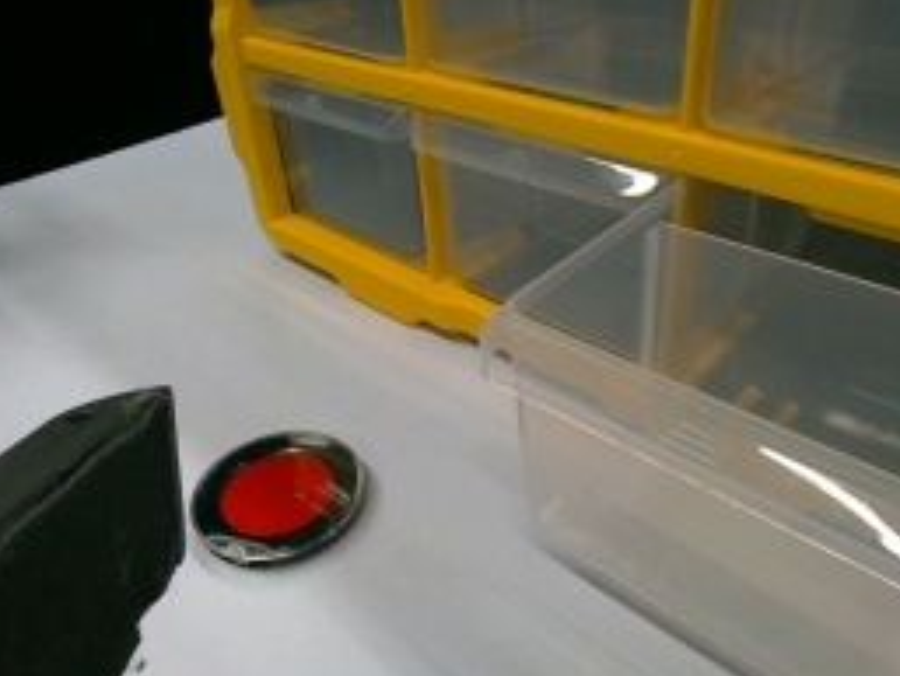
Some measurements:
How wide should I open the fingers to get around the round compact, in cm? Number only.
5.9
